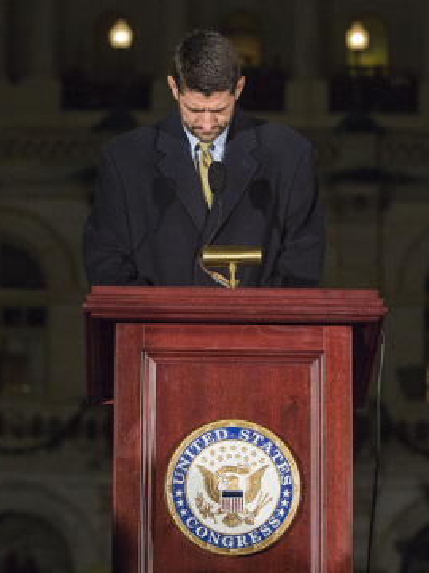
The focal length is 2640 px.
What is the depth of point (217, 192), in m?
6.652
